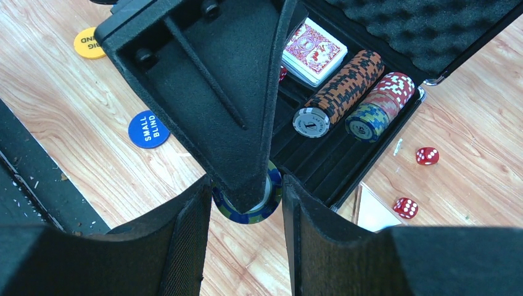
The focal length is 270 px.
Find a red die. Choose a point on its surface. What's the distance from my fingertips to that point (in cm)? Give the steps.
Where the fingertips would meet: pixel (248, 181), depth ≈ 14.9 cm
Red die: pixel (406, 208), depth ≈ 28.1 cm
Forward = object depth - fingertip depth = 28.1 - 14.9 = 13.2 cm
Right of the fingertips ≈ 16.3 cm
Down from the fingertips ≈ 4.6 cm
Distance = √(forward² + right² + down²) = √(13.2² + 16.3² + 4.6²) = 21.5 cm
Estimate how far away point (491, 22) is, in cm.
25.2
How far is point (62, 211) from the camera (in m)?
0.285
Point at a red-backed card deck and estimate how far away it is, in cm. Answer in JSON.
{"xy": [314, 52], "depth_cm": 32.6}
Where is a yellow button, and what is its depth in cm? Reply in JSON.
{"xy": [87, 49], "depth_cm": 33.4}
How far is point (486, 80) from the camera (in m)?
0.373
